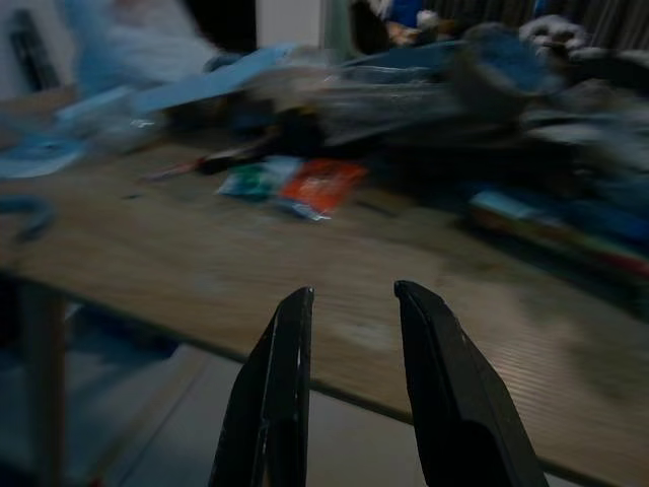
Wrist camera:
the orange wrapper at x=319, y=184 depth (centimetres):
36.9
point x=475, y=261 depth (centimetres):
29.0
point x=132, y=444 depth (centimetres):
89.2
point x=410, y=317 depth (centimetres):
9.5
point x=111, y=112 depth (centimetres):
44.1
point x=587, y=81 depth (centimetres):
33.3
